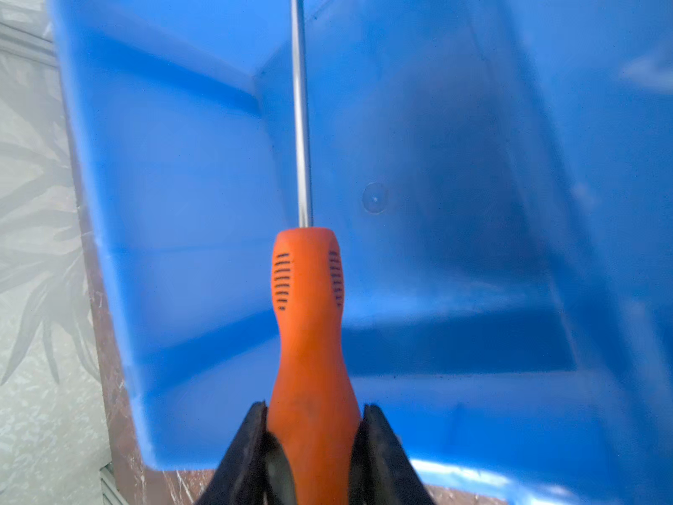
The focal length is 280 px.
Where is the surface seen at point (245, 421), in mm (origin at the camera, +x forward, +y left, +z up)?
(79, 26, -45)

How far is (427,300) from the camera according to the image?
0.15m

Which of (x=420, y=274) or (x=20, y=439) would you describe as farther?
(x=20, y=439)

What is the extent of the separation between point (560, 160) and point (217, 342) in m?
0.16

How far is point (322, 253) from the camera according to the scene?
0.292 feet

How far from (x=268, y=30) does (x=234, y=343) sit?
16.1 cm

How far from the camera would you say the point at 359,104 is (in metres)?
0.15

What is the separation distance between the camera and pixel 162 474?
352mm

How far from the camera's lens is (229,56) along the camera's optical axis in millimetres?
162

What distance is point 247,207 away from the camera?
0.15 metres

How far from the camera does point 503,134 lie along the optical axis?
12.4 cm

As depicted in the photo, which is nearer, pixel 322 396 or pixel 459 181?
pixel 322 396

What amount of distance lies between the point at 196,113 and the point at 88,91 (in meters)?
0.04

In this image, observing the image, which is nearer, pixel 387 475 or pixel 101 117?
pixel 387 475

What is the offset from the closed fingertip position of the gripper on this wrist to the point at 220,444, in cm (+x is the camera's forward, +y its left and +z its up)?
(2.2, 4.0, -2.5)

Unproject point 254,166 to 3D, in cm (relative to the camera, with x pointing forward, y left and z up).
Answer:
(16.7, 5.0, 4.9)

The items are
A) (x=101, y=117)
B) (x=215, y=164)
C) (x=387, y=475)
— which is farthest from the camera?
(x=215, y=164)

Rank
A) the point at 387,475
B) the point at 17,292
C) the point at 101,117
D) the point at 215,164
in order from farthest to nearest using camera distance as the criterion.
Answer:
the point at 17,292 → the point at 215,164 → the point at 101,117 → the point at 387,475

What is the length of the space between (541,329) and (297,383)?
0.11m

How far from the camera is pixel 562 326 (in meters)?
0.12

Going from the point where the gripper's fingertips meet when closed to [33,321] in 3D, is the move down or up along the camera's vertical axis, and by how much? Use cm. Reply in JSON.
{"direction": "down", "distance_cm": 5.9}

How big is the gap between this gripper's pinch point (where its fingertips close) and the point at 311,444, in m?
0.03

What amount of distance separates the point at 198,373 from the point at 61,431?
0.61m

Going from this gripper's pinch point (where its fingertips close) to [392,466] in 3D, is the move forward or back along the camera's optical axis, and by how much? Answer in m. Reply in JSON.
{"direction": "back", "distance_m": 0.027}

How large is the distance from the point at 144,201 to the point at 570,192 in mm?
169

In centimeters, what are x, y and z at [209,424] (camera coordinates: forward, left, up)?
(11.4, 5.4, -6.7)

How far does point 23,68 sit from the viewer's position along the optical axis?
43.1 centimetres
